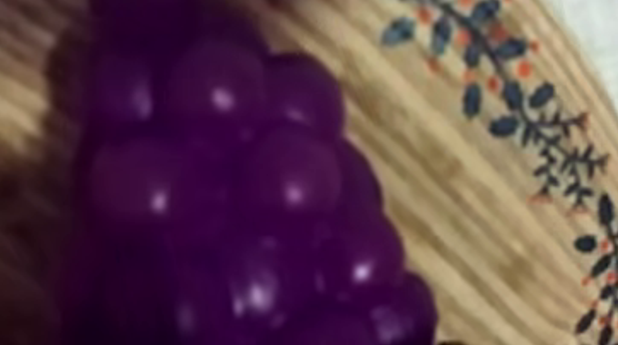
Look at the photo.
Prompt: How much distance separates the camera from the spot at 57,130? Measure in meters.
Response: 0.122 m.

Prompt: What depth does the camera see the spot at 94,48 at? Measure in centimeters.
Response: 11.5 cm.

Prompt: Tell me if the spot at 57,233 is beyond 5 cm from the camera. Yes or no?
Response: Yes.

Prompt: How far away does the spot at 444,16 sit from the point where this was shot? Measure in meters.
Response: 0.138 m.

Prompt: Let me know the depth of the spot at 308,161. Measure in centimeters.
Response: 11.0 cm.

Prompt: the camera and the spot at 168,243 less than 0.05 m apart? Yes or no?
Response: No.

